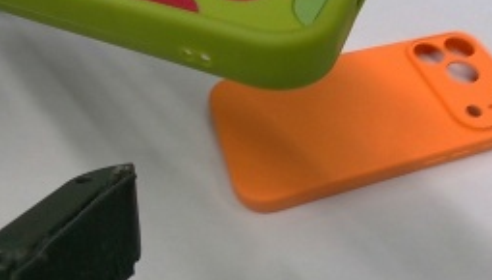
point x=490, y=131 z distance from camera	7 in.
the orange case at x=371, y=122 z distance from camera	7 in.
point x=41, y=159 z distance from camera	8 in.
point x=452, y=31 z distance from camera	9 in.
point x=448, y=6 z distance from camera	10 in.
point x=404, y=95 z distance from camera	8 in.
